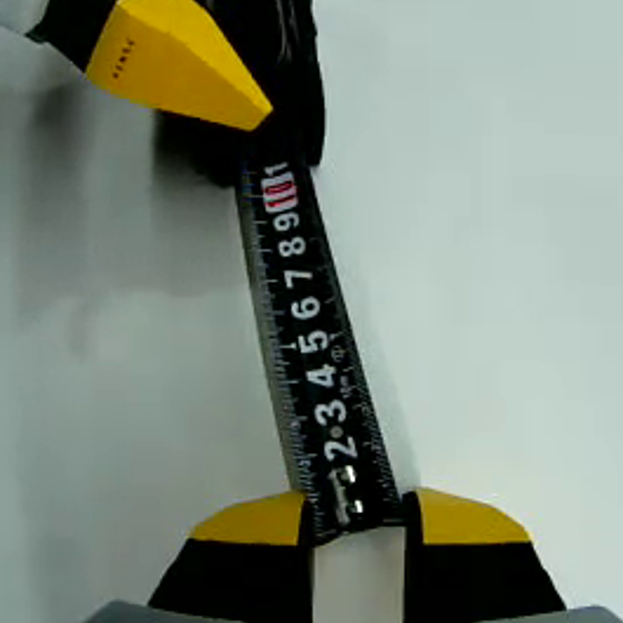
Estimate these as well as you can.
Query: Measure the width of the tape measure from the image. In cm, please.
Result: 2.2 centimetres
